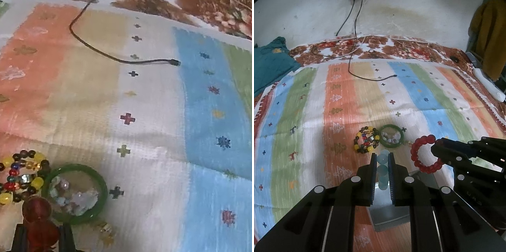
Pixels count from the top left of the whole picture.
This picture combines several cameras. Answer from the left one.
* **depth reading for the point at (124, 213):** 11 inches.
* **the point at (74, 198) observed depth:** 11 inches.
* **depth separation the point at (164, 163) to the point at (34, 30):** 7 inches.
